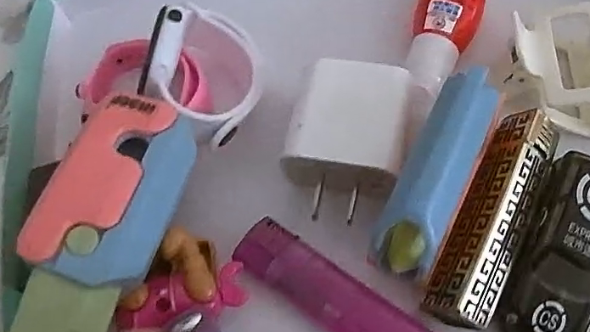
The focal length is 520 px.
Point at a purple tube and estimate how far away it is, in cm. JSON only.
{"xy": [335, 296], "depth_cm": 17.1}
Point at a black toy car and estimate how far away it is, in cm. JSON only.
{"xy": [570, 252], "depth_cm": 14.9}
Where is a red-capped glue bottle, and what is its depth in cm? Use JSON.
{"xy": [451, 6], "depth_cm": 19.7}
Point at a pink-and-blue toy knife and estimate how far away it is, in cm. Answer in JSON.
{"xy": [108, 203], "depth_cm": 15.4}
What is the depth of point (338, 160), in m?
0.170
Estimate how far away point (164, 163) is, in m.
0.166
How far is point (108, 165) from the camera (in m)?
0.160
